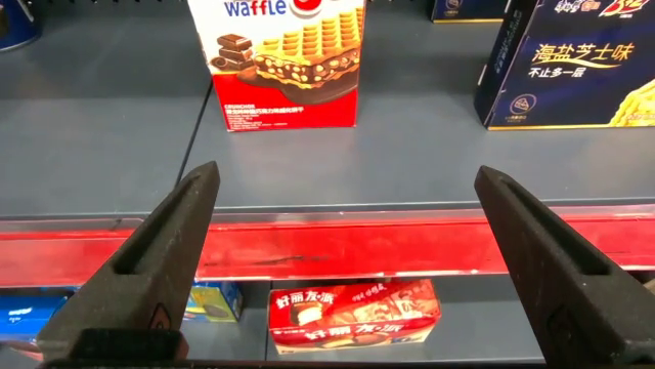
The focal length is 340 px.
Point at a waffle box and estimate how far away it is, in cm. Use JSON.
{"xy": [280, 44], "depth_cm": 20.6}
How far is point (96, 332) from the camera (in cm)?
6.0
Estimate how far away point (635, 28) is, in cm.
19.9
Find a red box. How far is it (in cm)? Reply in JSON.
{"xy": [366, 314], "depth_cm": 46.5}
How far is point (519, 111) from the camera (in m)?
0.24
